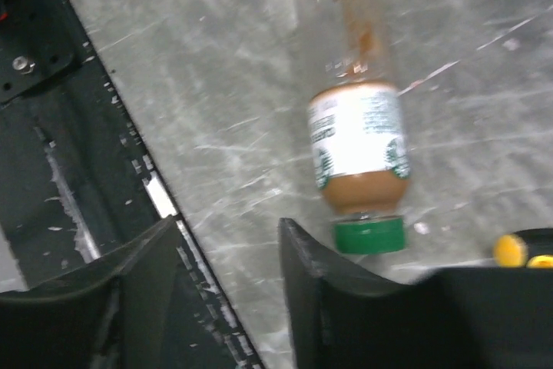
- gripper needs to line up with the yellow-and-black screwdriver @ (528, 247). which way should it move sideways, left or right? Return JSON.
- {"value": "right"}
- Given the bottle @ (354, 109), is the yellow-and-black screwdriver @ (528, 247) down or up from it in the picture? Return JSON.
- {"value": "down"}
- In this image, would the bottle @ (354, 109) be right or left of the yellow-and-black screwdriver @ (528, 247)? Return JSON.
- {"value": "left"}
